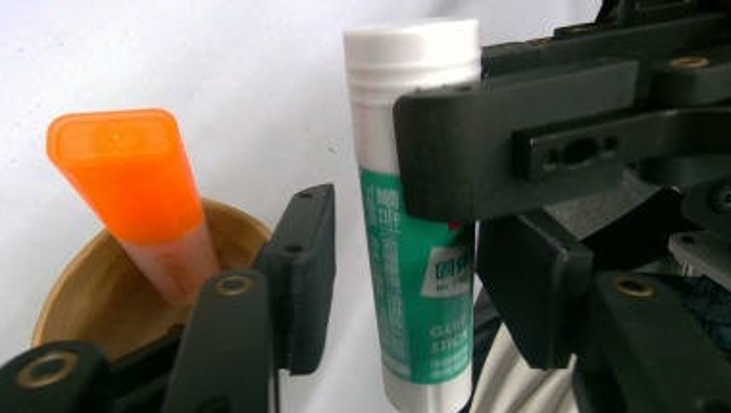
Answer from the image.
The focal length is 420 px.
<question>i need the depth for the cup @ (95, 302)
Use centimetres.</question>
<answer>~14.1 cm.</answer>
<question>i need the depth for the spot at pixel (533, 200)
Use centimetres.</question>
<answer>~7.4 cm.</answer>
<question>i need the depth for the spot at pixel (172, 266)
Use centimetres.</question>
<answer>~13.4 cm.</answer>
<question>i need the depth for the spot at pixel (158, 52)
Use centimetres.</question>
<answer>~22.9 cm.</answer>
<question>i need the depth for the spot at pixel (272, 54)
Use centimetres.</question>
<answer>~25.2 cm.</answer>
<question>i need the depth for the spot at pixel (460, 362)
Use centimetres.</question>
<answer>~9.7 cm.</answer>
